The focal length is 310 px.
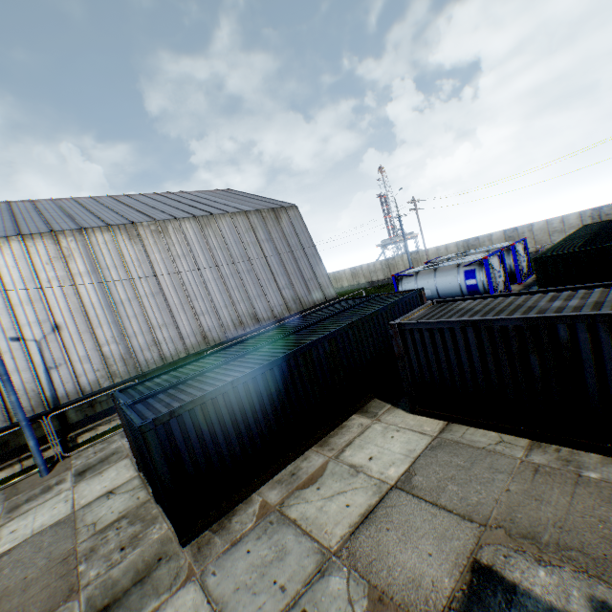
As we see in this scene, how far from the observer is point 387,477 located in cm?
728

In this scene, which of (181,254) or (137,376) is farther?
(181,254)

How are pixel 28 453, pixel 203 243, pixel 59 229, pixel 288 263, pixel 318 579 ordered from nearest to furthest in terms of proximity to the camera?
pixel 318 579 < pixel 28 453 < pixel 59 229 < pixel 203 243 < pixel 288 263

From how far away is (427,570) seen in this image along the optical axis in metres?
5.02

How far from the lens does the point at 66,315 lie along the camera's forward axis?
1706 cm

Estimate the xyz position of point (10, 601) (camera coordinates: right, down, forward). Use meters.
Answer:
(-6.55, 6.57, 6.79)

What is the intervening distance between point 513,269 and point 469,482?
20.6 metres

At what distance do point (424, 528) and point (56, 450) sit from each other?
17.3 m

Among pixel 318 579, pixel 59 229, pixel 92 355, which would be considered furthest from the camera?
pixel 59 229

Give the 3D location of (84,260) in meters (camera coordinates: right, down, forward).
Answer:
(-13.27, -2.72, 18.34)

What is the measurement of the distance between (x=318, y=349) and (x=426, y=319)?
340 centimetres

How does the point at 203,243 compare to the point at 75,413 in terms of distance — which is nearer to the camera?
the point at 75,413

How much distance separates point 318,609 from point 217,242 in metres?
22.2

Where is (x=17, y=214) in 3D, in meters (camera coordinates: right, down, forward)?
(-19.99, -6.33, 21.22)

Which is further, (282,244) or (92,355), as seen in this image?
(282,244)

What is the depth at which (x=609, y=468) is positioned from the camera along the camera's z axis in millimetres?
5910

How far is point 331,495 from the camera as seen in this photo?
722 cm

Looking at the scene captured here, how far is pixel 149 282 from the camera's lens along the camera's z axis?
1998 centimetres

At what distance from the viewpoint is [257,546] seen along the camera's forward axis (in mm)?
6402

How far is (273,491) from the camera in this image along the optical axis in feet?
26.0

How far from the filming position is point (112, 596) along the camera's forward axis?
621 cm

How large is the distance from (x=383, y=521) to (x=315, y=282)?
22.6 m

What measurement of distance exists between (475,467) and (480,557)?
84.3 inches
